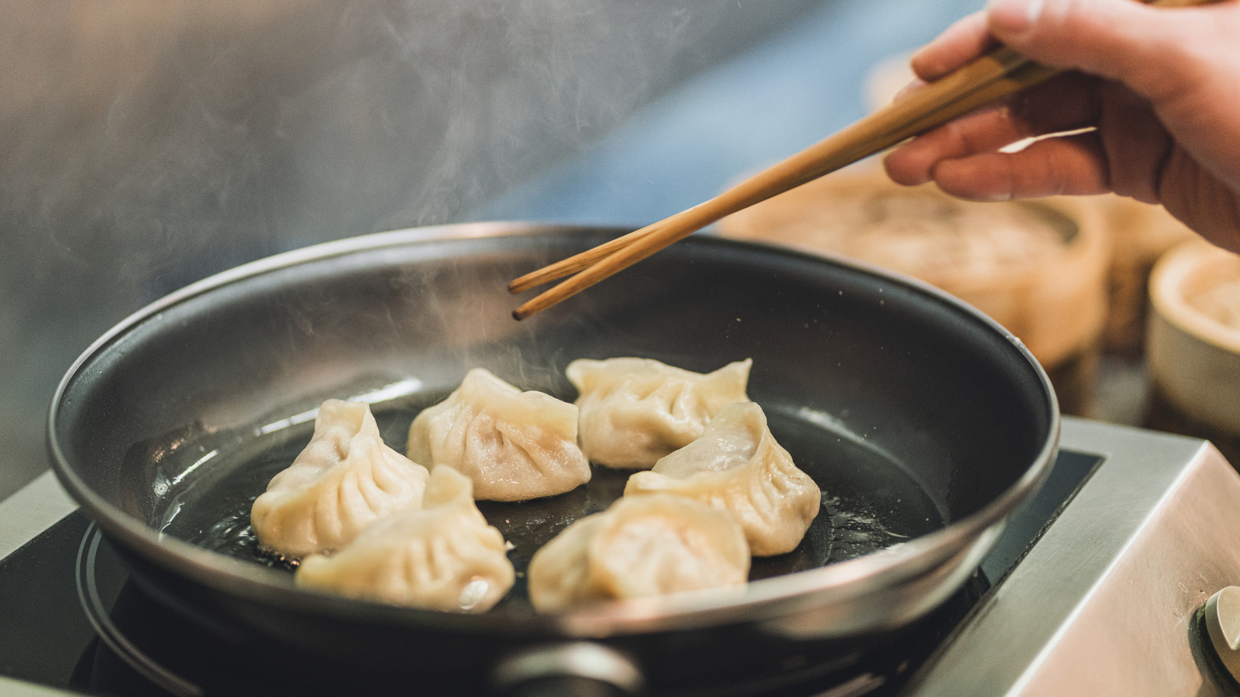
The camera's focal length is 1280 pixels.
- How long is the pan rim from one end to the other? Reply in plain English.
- In the real world, the longest dimension of the pan rim is about 23.3 cm.
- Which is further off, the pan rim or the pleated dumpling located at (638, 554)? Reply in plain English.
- As for the pan rim and the pleated dumpling located at (638, 554), the farther away is the pleated dumpling.
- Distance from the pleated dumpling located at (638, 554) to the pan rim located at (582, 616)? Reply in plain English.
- The straight-line distance between the pan rim located at (582, 616) and the pleated dumpling located at (638, 554) is 6.9 cm.
